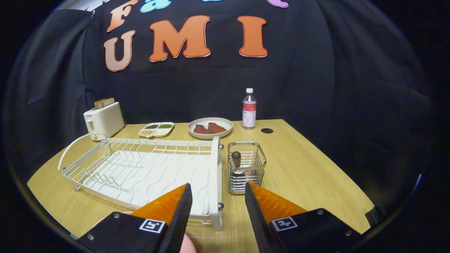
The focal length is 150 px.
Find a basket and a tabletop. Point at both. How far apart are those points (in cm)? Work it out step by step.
Basket: at (246, 167), depth ~ 23.9 cm
Tabletop: at (312, 169), depth ~ 31.5 cm
Difference across the image ~ 20.6 cm
Depth difference = 31.5 - 23.9 = 7.6 cm
Total distance = sqrt(difference across the image**2 + depth difference**2) = sqrt(20.6**2 + 7.6**2) = 22.0 cm
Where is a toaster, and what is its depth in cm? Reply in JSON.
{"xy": [103, 121], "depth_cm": 50.0}
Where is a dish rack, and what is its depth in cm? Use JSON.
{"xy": [139, 169], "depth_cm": 34.7}
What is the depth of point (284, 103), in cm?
73.0
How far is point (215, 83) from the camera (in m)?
0.712
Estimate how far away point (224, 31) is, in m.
0.602
